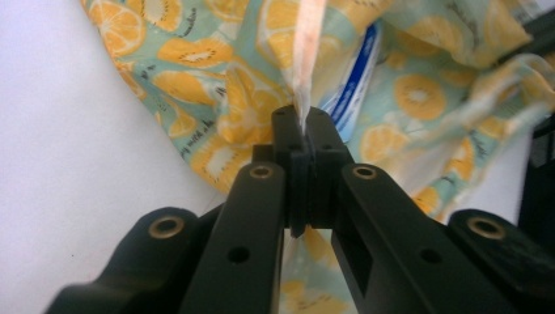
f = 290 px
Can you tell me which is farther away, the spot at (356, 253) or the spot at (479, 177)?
spot at (479, 177)

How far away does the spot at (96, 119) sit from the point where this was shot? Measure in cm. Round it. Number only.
19

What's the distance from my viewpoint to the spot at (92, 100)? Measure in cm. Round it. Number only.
20

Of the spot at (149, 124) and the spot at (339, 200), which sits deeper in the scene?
spot at (149, 124)

